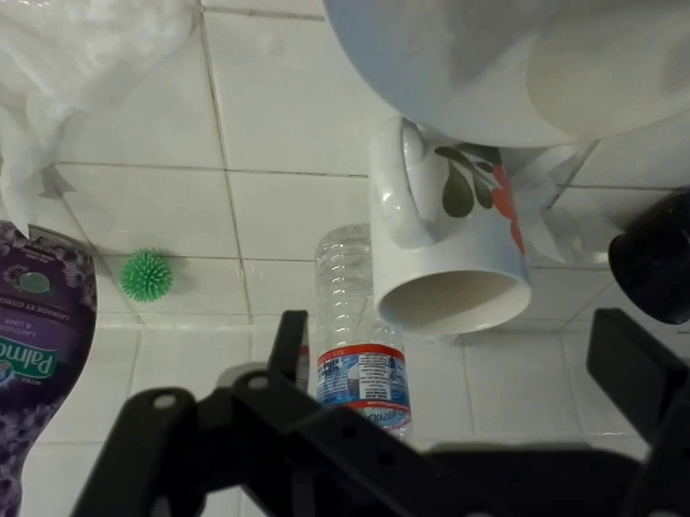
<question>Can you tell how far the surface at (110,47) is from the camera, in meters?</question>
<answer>Roughly 0.247 m from the viewpoint.</answer>
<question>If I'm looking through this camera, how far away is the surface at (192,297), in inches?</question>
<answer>Close to 18.9 in.</answer>
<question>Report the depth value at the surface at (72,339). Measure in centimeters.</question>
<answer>Roughly 37.1 cm from the viewpoint.</answer>
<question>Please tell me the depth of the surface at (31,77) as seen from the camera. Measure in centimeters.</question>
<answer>Somewhere near 25.9 cm.</answer>
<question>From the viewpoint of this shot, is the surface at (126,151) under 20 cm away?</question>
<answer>No</answer>
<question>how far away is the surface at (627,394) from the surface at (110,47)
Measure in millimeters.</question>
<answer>Best guess: 252 mm.</answer>
